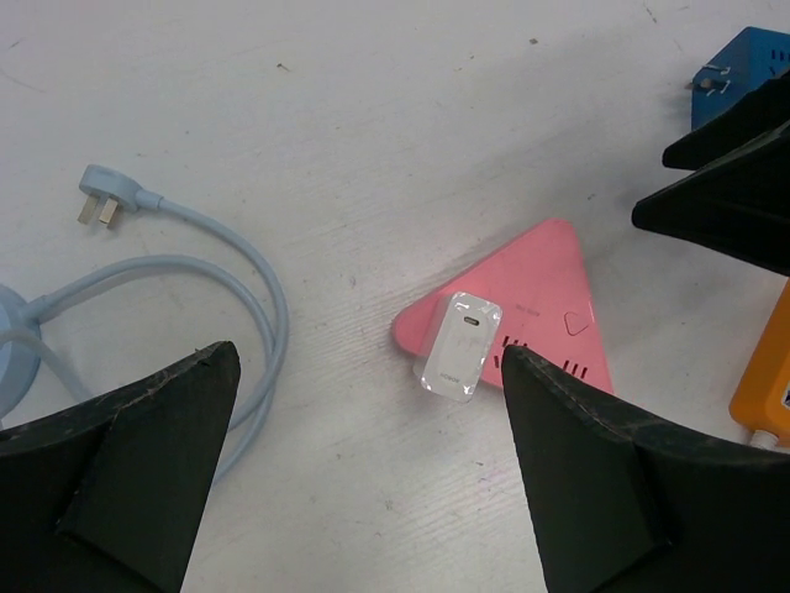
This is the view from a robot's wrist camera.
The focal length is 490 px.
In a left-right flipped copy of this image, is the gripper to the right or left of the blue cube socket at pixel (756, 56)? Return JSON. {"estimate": "right"}
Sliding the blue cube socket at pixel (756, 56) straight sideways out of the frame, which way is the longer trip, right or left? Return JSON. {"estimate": "left"}
